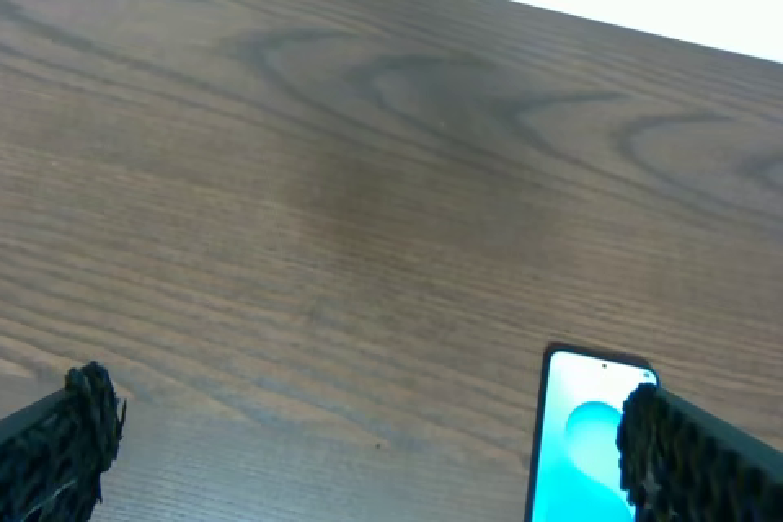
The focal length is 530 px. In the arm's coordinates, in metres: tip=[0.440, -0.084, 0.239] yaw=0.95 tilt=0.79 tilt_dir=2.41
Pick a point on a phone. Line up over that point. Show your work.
Phone: pixel (591, 377)
Going straight down, the gripper lands at: (321, 409)
Gap right in the image ≈ 0.173 m
Gap up in the image ≈ 0.020 m
Image right, in the arm's axes = (cos(yaw), sin(yaw)) = (cos(0.95), sin(0.95)) = (0.582, 0.813)
Image up, in the arm's axes = (-sin(yaw), cos(yaw)) = (-0.813, 0.582)
Move = gap right * image right + gap up * image up = 0.173 * (0.582, 0.813) + 0.020 * (-0.813, 0.582) = (0.084, 0.152) m
Target = tip + move = (0.440, -0.084) + (0.084, 0.152) = (0.524, 0.068) m
Length of the move = sqrt(0.084^2 + 0.152^2) = 0.174 m
Lined up already (within 0.02 m)? 0.174 >= 0.02, so no
